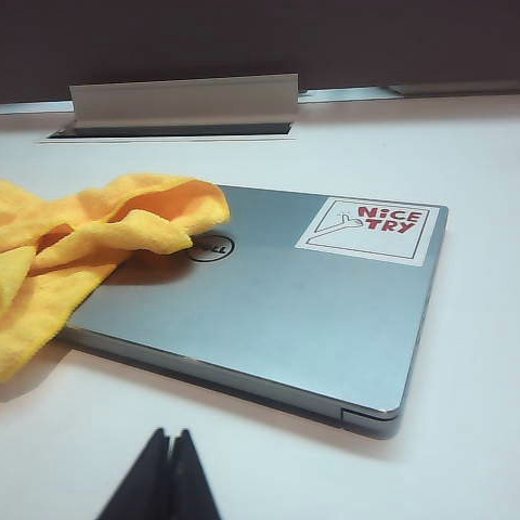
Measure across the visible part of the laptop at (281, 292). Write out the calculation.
Real size ≈ 21.5 cm
Opposite edges: (133, 258), (422, 324)
Apparent size = √((422 - 133)² + (324 - 258)²) = 296 px
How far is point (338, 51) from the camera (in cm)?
69.7
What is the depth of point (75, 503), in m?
0.241
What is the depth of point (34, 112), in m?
0.909
